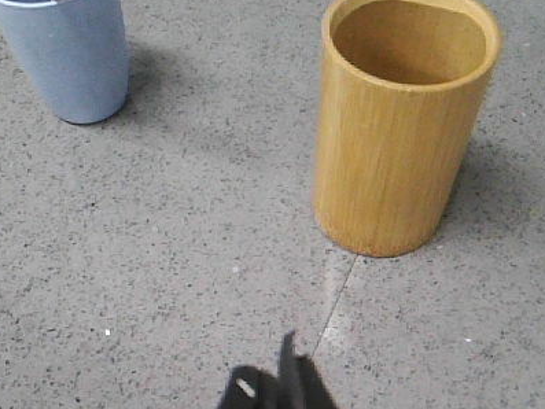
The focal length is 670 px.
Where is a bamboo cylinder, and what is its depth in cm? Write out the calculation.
Location: (411, 47)
Edges: (322, 91), (467, 142)
Size in pixels = √((467 − 322)² + (142 − 91)²) = 154 px
Actual size ≈ 7.6 cm
Depth = focal length × actual size ÷ size in pixels = 670 × 7.6 ÷ 154 = 33.1 cm
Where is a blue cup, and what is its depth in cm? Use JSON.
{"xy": [66, 43], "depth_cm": 39.4}
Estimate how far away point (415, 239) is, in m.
0.388
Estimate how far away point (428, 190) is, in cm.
35.2
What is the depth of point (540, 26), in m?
0.516
